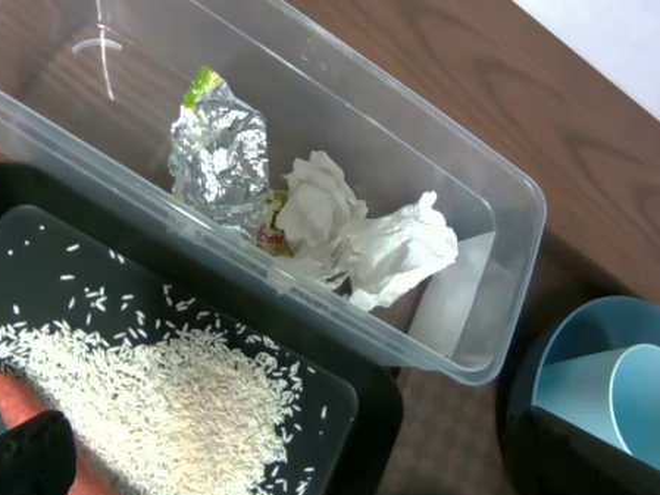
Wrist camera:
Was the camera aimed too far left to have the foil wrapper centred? No.
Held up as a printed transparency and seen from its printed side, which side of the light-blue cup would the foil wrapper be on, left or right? Left.
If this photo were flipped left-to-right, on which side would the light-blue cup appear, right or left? Left.
